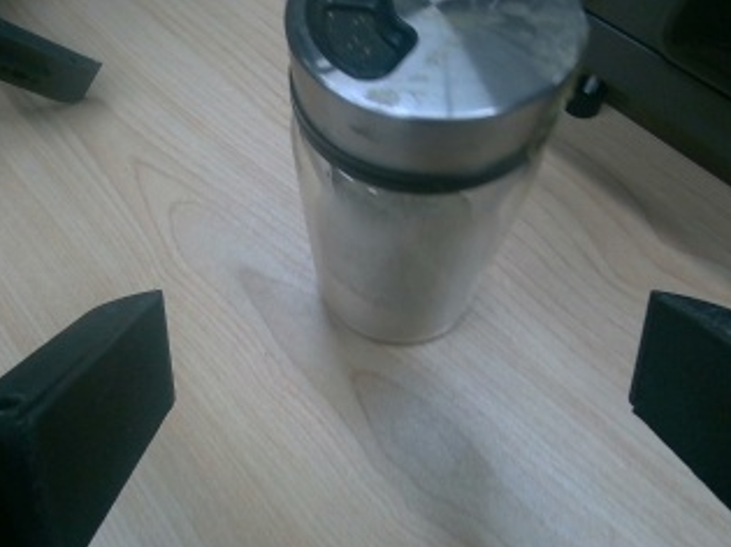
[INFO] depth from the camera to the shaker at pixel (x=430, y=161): 3.7 inches
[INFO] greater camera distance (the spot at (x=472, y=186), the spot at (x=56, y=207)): The spot at (x=56, y=207)
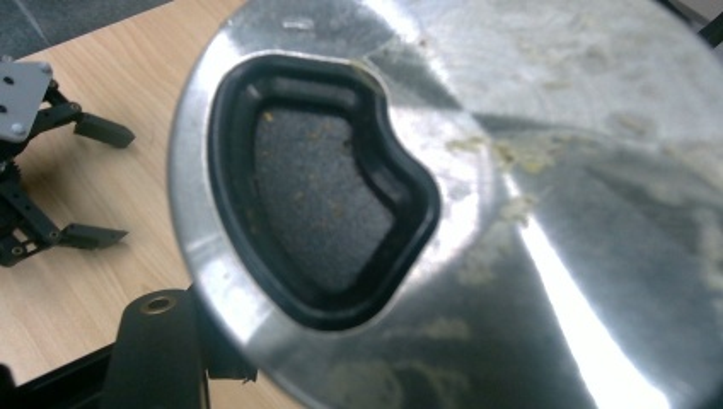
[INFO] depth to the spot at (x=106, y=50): 14.7 inches
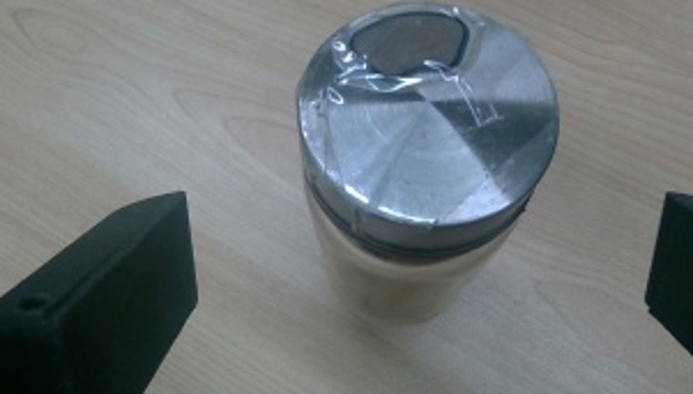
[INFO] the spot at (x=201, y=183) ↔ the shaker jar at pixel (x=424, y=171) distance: 5.3 inches
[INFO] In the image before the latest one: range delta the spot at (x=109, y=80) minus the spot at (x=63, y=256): 2.9 inches
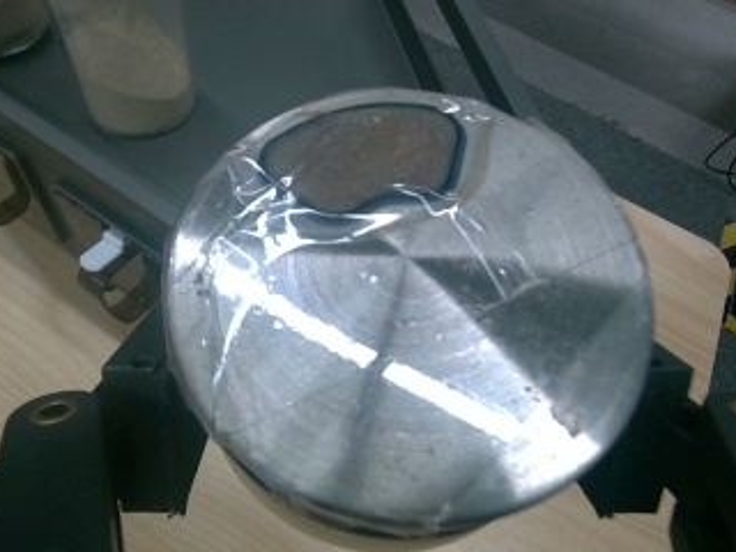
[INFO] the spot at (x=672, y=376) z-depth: 3.0 inches
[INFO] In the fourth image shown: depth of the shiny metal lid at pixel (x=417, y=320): 2.6 inches
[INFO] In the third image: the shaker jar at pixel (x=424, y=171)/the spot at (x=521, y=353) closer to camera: The shaker jar at pixel (x=424, y=171)
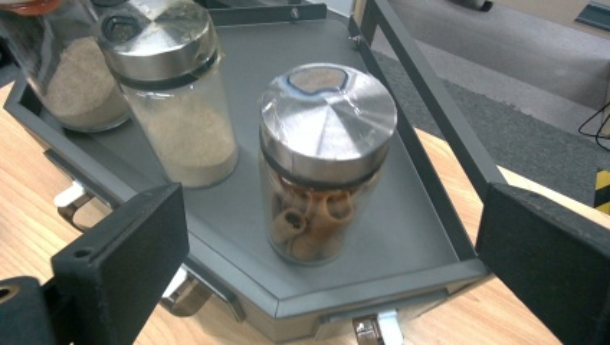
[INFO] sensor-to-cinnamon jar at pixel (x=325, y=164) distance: 4.3 inches
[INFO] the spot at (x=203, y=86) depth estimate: 6.3 inches
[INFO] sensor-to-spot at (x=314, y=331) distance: 8.2 inches
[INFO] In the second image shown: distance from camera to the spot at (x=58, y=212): 11.7 inches
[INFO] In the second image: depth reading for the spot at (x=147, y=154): 13.0 inches
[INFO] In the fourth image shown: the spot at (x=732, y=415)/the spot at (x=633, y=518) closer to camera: The spot at (x=732, y=415)
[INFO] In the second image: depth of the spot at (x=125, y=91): 14.0 inches
